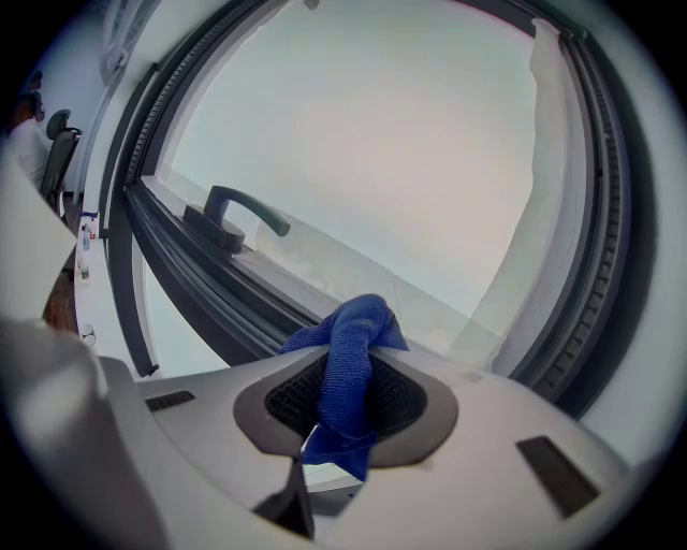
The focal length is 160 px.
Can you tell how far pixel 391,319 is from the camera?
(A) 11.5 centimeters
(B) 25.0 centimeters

A

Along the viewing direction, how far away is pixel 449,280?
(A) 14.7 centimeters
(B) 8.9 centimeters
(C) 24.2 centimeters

A

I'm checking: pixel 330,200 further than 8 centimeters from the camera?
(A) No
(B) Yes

B

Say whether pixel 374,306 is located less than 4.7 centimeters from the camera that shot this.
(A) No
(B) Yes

A

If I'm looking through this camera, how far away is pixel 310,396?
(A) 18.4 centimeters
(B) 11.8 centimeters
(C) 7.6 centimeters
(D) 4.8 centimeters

C

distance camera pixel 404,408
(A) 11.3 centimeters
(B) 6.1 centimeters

B

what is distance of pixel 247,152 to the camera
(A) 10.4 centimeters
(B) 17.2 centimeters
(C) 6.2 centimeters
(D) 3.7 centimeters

B

